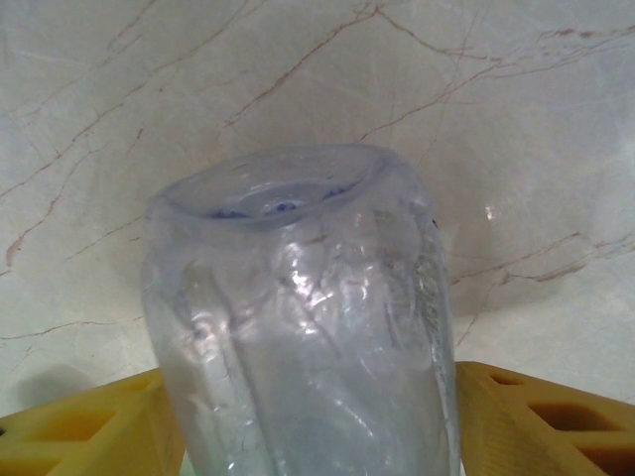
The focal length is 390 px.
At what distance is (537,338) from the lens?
0.352 ft

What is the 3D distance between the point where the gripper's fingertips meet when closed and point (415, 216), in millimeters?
46

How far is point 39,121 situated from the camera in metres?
0.088

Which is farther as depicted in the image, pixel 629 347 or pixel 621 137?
pixel 629 347

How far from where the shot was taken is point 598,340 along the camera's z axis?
10.7cm

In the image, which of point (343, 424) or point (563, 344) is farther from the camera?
point (563, 344)

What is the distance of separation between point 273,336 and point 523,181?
0.066 meters

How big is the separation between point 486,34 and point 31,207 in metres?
0.112

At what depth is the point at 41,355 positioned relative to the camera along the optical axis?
4.65 inches

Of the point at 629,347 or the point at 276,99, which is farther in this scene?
the point at 629,347

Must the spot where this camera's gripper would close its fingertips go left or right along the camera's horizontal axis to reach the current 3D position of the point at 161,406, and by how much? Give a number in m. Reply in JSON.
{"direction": "left", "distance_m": 0.031}

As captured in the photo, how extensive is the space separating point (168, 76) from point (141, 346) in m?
0.076

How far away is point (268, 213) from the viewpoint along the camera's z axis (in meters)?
0.093

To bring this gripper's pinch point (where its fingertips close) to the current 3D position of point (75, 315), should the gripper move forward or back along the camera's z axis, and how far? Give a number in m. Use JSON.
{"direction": "forward", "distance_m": 0.018}

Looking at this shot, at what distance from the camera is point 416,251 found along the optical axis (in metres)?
0.095

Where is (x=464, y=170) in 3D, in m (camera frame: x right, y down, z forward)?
(0.035, -0.016, 0.088)

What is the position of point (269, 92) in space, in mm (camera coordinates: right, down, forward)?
(-9, -31, 83)

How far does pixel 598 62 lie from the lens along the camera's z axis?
0.255 ft

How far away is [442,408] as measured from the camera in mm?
85

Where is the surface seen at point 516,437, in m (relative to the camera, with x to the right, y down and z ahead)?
(0.034, 0.033, 0.064)

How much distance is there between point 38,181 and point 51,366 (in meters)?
0.061

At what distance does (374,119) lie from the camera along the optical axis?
84mm

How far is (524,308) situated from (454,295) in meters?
0.019

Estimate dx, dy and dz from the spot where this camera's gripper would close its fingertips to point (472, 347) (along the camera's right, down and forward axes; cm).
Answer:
(4.4, -0.5, 1.7)
